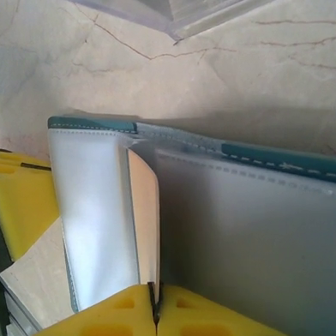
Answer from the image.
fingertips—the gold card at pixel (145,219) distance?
3 cm
